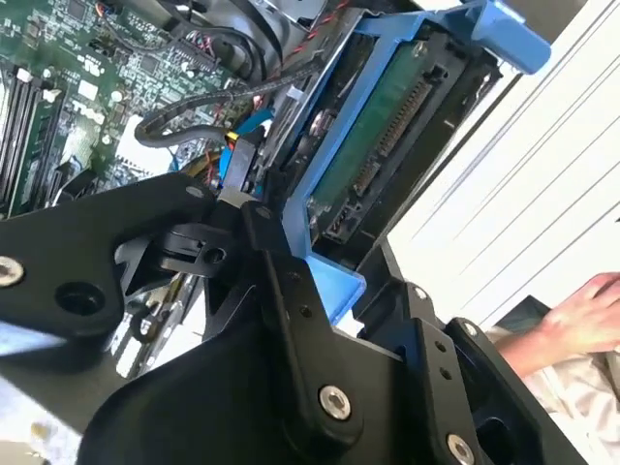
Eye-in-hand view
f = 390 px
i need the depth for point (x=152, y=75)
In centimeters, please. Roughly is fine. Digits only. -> 31
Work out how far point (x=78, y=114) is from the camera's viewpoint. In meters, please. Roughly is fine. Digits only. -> 0.33
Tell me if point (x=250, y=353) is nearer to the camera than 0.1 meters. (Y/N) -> Y.
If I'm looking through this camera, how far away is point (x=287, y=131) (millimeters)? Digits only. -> 211
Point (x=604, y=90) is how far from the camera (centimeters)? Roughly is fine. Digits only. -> 33
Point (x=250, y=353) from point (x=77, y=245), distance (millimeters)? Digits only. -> 39
